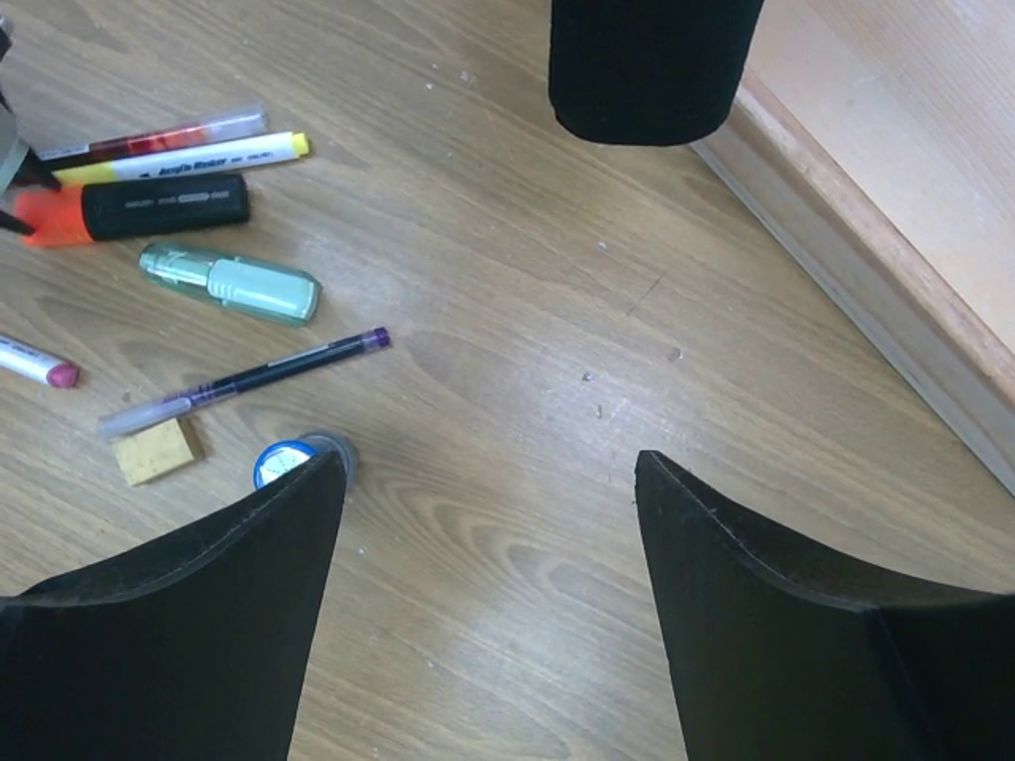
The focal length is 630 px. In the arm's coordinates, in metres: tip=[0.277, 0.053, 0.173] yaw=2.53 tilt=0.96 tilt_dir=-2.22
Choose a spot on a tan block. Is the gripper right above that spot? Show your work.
Tan block: at (156, 449)
Going straight down, the gripper lands at: (481, 451)
Error right in the image ≈ -0.152 m
Error up in the image ≈ 0.002 m
Image right, in the arm's axes = (cos(yaw), sin(yaw)) = (cos(2.53), sin(2.53)) = (-0.819, 0.574)
Image up, in the arm's axes = (-sin(yaw), cos(yaw)) = (-0.574, -0.819)
Move = error right × image right + error up × image up = -0.152 × (-0.819, 0.574) + 0.002 × (-0.574, -0.819) = (0.123, -0.089) m
New position = tip + move = (0.277, 0.053) + (0.123, -0.089) = (0.400, -0.036) m
Length of the move = √(0.123² + (-0.089)²) = 0.152 m
Lined up (within 0.02 m)? 0.152 ≥ 0.02, so no
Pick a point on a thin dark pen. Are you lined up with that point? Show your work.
Thin dark pen: at (238, 381)
Going straight down, the gripper lands at: (481, 451)
Error right in the image ≈ -0.116 m
Error up in the image ≈ 0.035 m
Image right, in the arm's axes = (cos(yaw), sin(yaw)) = (cos(2.53), sin(2.53)) = (-0.819, 0.574)
Image up, in the arm's axes = (-sin(yaw), cos(yaw)) = (-0.574, -0.819)
Move = error right × image right + error up × image up = -0.116 × (-0.819, 0.574) + 0.035 × (-0.574, -0.819) = (0.075, -0.095) m
New position = tip + move = (0.277, 0.053) + (0.075, -0.095) = (0.352, -0.042) m
Length of the move = √(0.075² + (-0.095)²) = 0.121 m
Lined up (within 0.02 m)? 0.121 ≥ 0.02, so no
